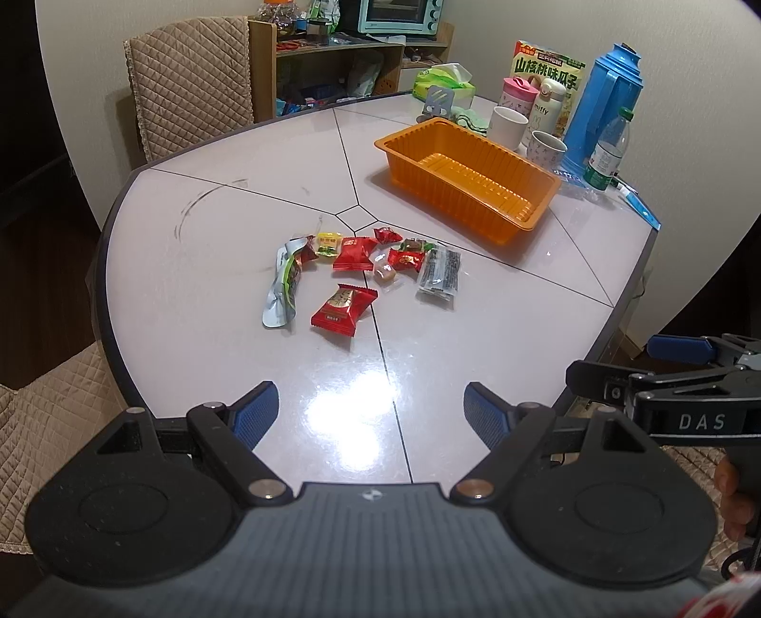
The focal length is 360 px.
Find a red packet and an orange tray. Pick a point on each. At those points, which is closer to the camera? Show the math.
Red packet: pixel (339, 314), depth ~ 36.8 cm
Orange tray: pixel (476, 181), depth ~ 61.4 cm
Comparison: 36.8 < 61.4
Closer: red packet
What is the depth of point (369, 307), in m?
0.414
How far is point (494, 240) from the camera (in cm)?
51.4
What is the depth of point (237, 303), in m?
0.395
